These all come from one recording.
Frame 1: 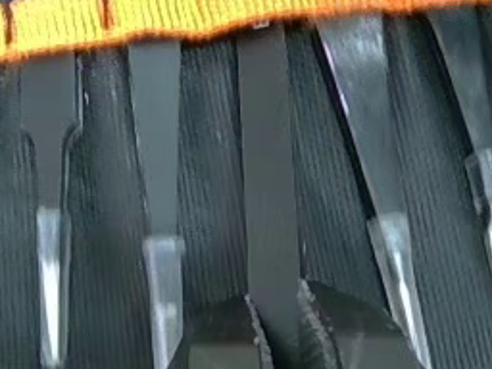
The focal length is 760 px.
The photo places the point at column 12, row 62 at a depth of five inches.
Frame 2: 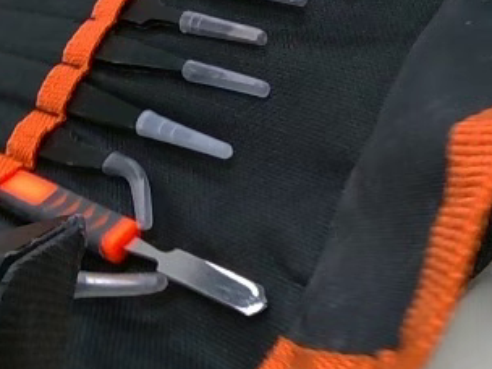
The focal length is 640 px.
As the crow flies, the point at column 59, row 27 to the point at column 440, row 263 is five inches.
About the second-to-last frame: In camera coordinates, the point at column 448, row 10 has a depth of five inches.
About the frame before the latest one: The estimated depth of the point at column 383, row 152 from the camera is five inches.
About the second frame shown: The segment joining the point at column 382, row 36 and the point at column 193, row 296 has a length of three inches.
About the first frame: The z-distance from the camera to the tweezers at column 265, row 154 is five inches.
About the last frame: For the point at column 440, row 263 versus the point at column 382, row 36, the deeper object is the point at column 382, row 36.
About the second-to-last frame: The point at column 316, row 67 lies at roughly five inches from the camera.
